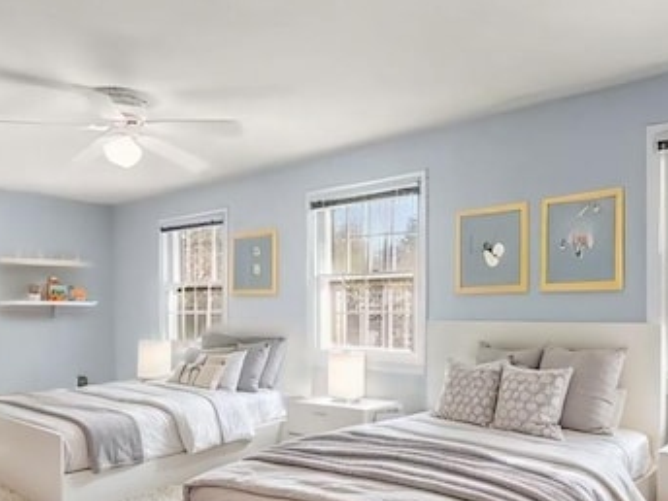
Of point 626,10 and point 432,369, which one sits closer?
point 626,10

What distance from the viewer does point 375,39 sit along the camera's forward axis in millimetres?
2886

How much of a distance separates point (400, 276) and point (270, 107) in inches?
58.3

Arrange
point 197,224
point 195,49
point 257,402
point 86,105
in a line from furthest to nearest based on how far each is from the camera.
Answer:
point 197,224 → point 257,402 → point 86,105 → point 195,49

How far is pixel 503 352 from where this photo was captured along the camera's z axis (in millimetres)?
3529

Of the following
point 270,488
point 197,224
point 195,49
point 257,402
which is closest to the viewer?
point 270,488

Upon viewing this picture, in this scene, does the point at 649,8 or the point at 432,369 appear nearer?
the point at 649,8

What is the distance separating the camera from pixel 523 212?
374 cm

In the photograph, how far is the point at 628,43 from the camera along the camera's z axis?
9.49ft

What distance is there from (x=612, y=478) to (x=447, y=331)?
5.46 ft

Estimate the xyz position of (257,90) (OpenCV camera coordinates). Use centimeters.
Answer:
(-43, -89, 353)

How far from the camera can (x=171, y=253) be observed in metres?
6.45

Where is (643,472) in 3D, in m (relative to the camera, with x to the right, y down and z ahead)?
(1.54, 1.10, 2.87)

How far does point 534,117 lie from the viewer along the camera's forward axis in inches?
147

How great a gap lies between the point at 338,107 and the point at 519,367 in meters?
1.89

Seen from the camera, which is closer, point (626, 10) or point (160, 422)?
point (626, 10)

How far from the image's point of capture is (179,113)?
12.8 ft

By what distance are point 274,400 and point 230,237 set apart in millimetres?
1698

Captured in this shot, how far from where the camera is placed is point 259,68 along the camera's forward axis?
323 centimetres

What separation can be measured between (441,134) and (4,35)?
2.58m

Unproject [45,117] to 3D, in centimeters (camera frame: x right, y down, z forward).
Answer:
(-180, -82, 396)

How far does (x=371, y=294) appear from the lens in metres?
4.61

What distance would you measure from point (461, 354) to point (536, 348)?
1.81 ft
